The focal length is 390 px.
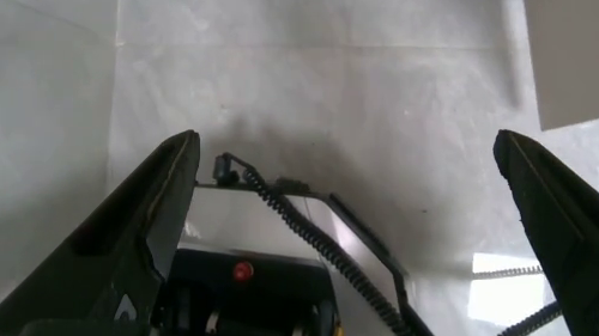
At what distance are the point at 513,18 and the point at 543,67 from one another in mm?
207

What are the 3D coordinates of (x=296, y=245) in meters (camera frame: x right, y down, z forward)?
(-0.003, 0.106, 0.552)

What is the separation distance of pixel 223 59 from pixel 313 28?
0.688ft

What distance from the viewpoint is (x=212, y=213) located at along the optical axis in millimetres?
592

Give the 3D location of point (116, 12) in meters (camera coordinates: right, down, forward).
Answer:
(-0.424, -0.364, 0.925)

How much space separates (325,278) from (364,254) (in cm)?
6.3

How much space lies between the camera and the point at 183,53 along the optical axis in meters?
0.889

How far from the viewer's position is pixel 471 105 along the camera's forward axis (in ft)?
2.307

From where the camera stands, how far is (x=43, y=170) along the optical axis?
0.816 metres

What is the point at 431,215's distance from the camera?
0.734 meters

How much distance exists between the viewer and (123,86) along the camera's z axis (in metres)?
0.941

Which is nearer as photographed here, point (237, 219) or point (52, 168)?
point (237, 219)

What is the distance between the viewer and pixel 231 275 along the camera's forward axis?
58.4 cm

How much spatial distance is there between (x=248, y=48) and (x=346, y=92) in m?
0.238

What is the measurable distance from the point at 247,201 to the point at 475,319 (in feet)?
1.579

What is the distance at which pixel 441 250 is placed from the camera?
73.1cm

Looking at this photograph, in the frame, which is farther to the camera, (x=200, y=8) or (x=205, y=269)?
(x=200, y=8)

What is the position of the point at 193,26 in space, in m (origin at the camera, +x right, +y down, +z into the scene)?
(-0.235, -0.317, 0.880)

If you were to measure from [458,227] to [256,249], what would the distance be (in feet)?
1.257

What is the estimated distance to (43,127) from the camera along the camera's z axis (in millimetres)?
802

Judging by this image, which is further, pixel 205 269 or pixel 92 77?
pixel 92 77
